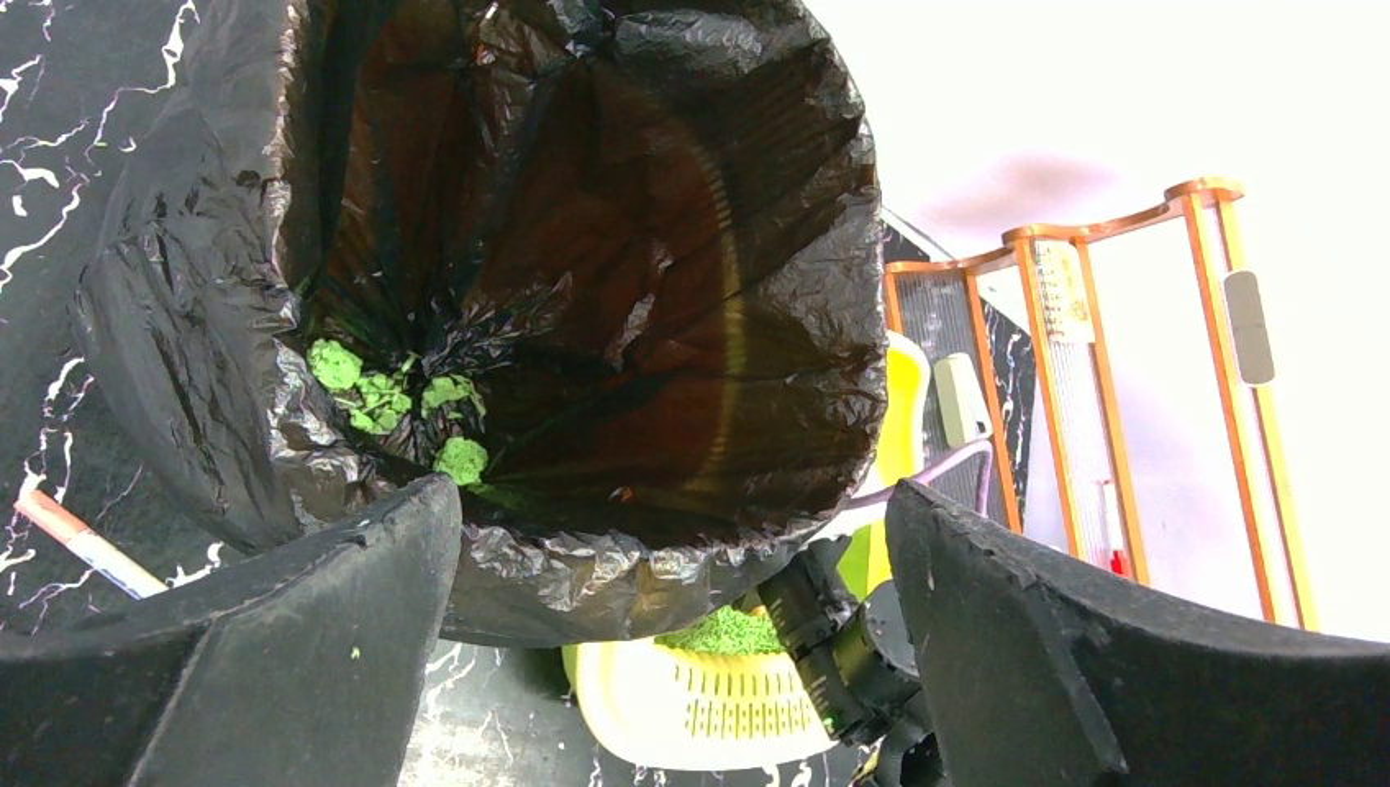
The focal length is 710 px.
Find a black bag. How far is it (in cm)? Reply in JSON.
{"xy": [538, 192], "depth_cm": 42.5}
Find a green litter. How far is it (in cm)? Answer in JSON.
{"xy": [731, 632], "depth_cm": 59.6}
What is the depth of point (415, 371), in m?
0.462
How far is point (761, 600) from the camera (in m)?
0.497
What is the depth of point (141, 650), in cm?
6.1
